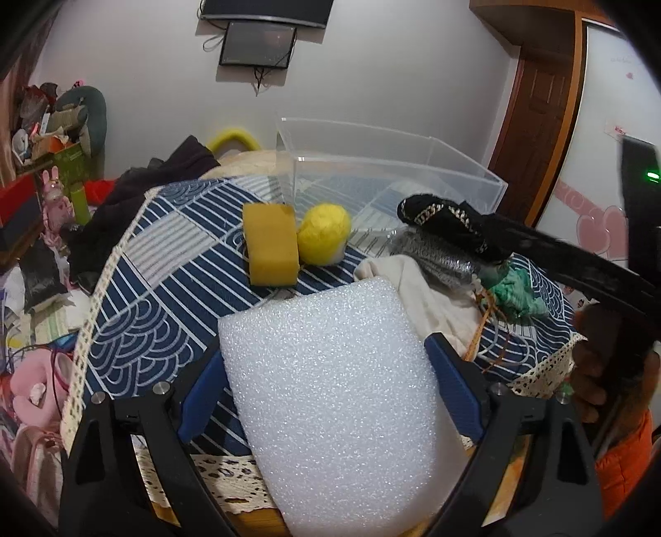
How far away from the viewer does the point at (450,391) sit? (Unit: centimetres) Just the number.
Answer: 8.1
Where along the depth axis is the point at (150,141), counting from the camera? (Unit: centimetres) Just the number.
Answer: 110.8
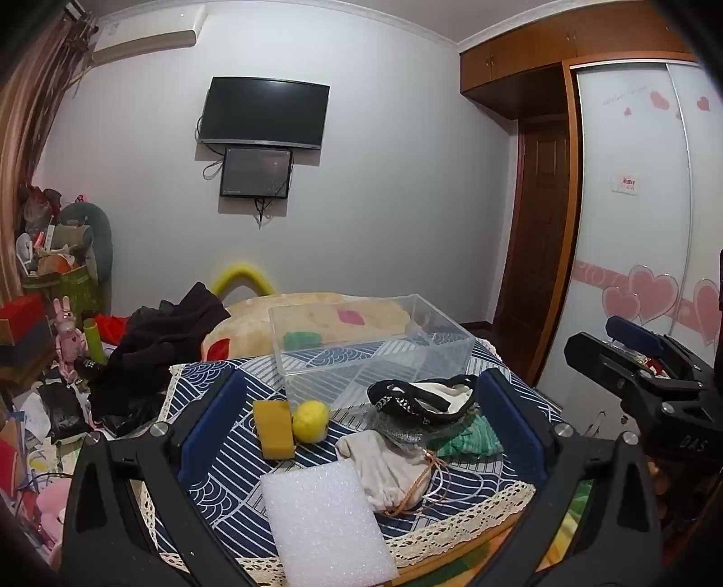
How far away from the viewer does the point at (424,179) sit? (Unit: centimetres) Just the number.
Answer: 180.8
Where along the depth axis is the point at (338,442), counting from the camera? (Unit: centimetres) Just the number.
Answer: 25.4
